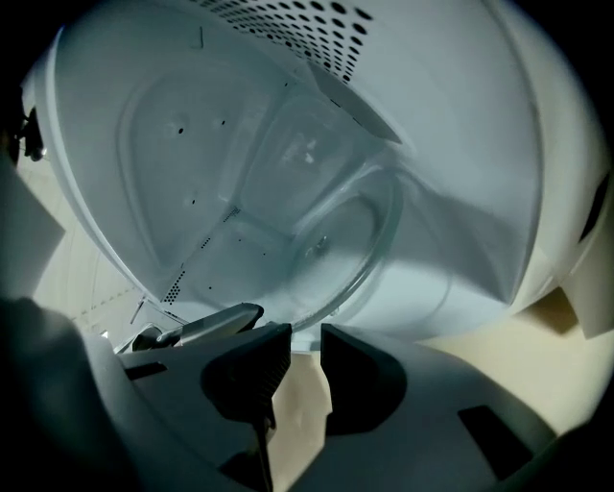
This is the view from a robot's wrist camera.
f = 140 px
- Give me the depth of the surface at [247, 186].
1. 804 mm
2. 486 mm
3. 294 mm
4. 1329 mm
- 3
- camera to the surface at [414, 280] distance pls
1. 50 mm
2. 82 mm
3. 133 mm
- 2
- Now determine: the surface at [234, 152] or the surface at [298, 154], which is farther from the camera?
1. the surface at [234, 152]
2. the surface at [298, 154]
- 2
- Given the surface at [353, 234] and the surface at [282, 293], return the one farther from the camera.
1. the surface at [353, 234]
2. the surface at [282, 293]
- 2
